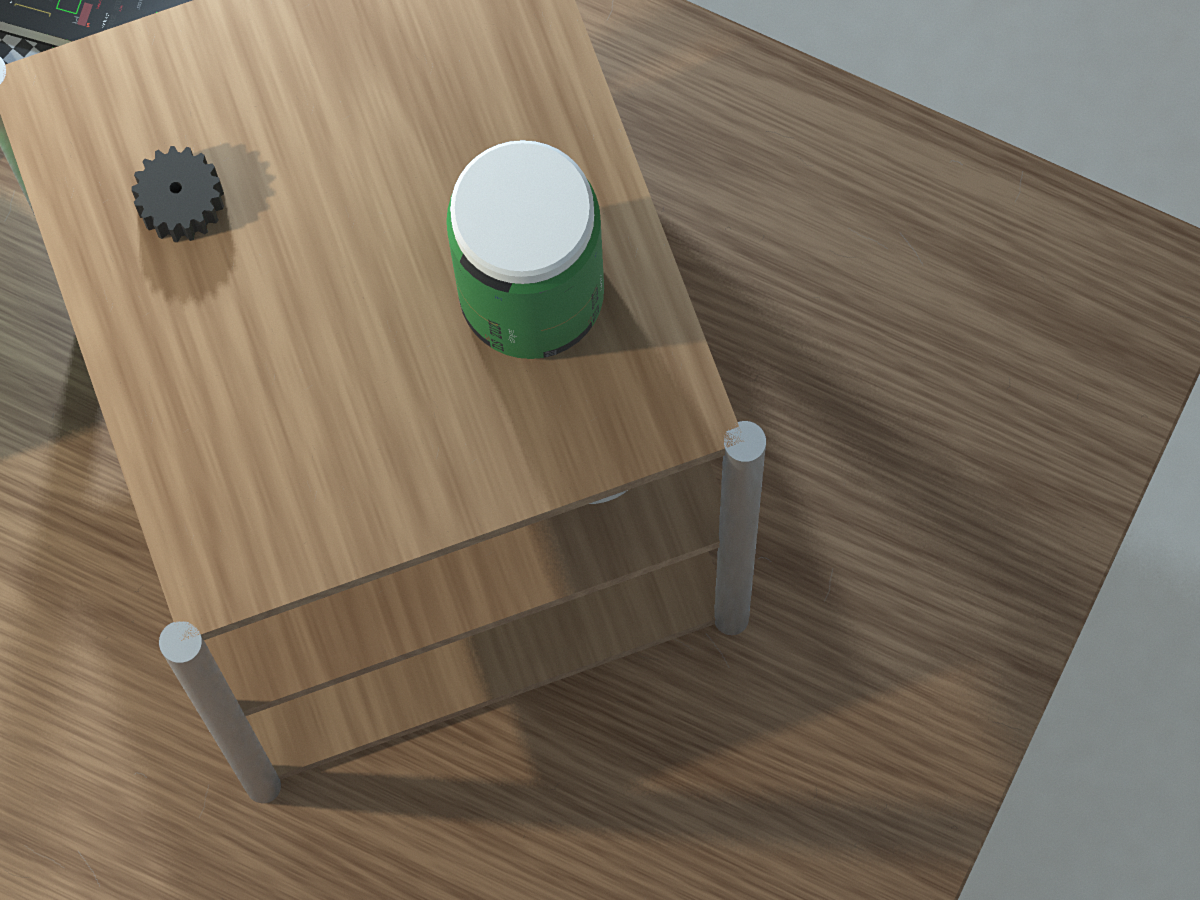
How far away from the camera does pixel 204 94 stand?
1966 mm

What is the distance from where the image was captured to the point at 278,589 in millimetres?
1899

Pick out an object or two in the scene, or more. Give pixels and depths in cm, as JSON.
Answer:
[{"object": "gear", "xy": [178, 194], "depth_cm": 193.1}]

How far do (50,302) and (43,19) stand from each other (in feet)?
0.580

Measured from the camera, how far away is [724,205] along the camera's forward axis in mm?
2372

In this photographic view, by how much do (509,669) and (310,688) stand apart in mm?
223

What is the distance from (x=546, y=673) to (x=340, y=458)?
1.320 ft

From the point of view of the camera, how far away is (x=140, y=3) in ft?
7.831

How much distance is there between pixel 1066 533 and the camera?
2315 mm

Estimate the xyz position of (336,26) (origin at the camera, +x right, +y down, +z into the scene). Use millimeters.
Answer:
(-134, -216, 1974)

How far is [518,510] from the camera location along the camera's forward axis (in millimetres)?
1907

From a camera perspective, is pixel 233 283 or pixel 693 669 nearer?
pixel 233 283

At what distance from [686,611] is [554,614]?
0.078 metres

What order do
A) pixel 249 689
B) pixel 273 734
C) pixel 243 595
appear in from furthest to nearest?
pixel 273 734
pixel 249 689
pixel 243 595

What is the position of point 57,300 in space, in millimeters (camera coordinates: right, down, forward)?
(-331, -91, 2363)

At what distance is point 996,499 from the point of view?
2321 mm

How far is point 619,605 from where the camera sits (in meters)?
2.294

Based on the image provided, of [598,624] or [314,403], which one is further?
[598,624]
